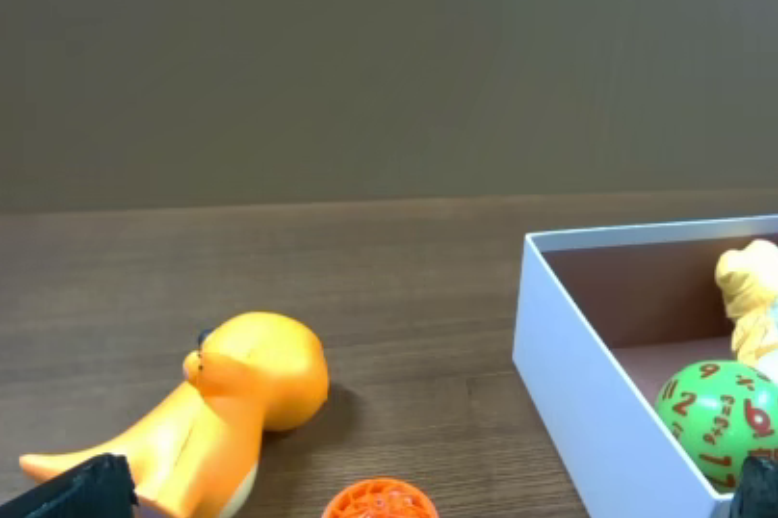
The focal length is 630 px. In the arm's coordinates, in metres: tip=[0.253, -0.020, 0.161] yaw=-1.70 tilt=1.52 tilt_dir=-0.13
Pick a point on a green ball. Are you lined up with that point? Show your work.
Green ball: at (725, 409)
Going straight down, the gripper lands: below the picture
Offset right in the picture ≈ 0.133 m
Offset up in the picture ≈ 0.147 m
Picture right, in the arm's axes = (cos(yaw), sin(yaw)) = (cos(-1.70), sin(-1.70)) = (-0.129, -0.992)
Picture up, in the arm's axes = (-sin(yaw), cos(yaw)) = (0.992, -0.129)
Move = offset right × picture right + offset up × picture up = 0.133 × (-0.129, -0.992) + 0.147 × (0.992, -0.129) = (0.129, -0.151) m
Target = tip + move = (0.253, -0.020) + (0.129, -0.151) = (0.382, -0.171) m
Distance to move = √(0.129² + (-0.151)²) = 0.199 m
Lined up (within 0.02 m)? 0.199 ≥ 0.02, so no
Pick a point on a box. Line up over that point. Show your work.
Box: at (621, 318)
Going straight down, the gripper lands: below the picture
Offset right in the picture ≈ 0.123 m
Offset up in the picture ≈ 0.271 m
Picture right, in the arm's axes = (cos(yaw), sin(yaw)) = (cos(-1.70), sin(-1.70)) = (-0.129, -0.992)
Picture up, in the arm's axes = (-sin(yaw), cos(yaw)) = (0.992, -0.129)
Move = offset right × picture right + offset up × picture up = 0.123 × (-0.129, -0.992) + 0.271 × (0.992, -0.129) = (0.253, -0.157) m
Target = tip + move = (0.253, -0.020) + (0.253, -0.157) = (0.506, -0.177) m
Distance to move = √(0.253² + (-0.157)²) = 0.298 m
Lined up before the move (within 0.02 m)? 0.298 ≥ 0.02, so no
